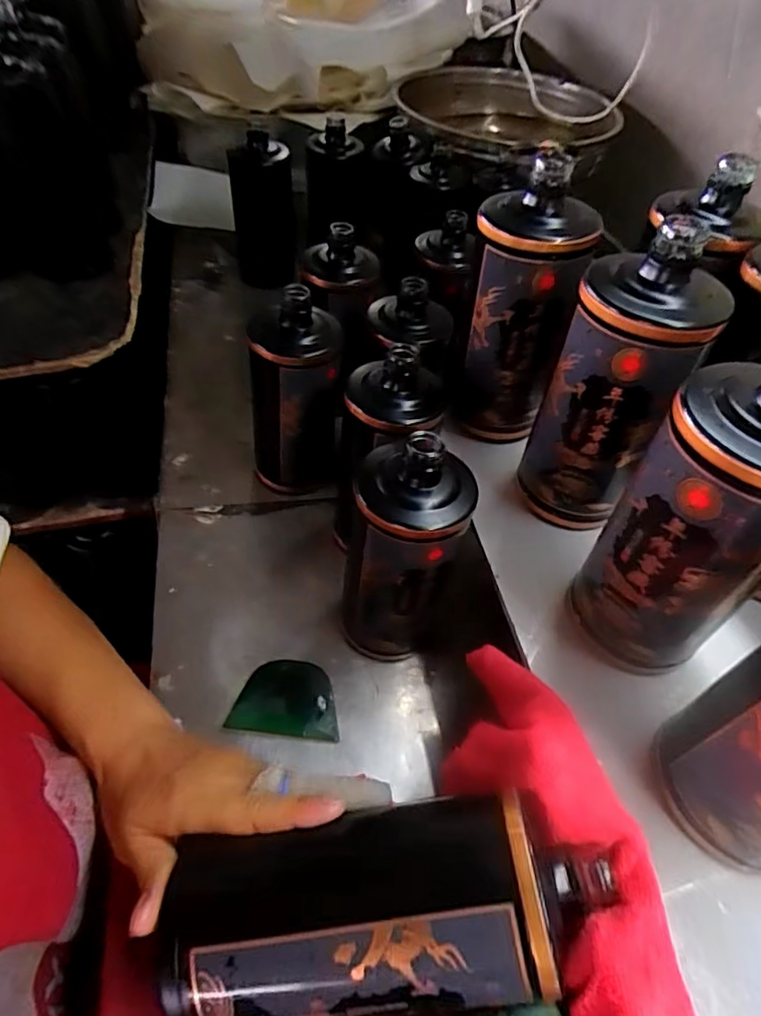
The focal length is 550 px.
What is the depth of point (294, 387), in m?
0.484
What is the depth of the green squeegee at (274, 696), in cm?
42.4
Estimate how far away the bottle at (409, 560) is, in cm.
40.3
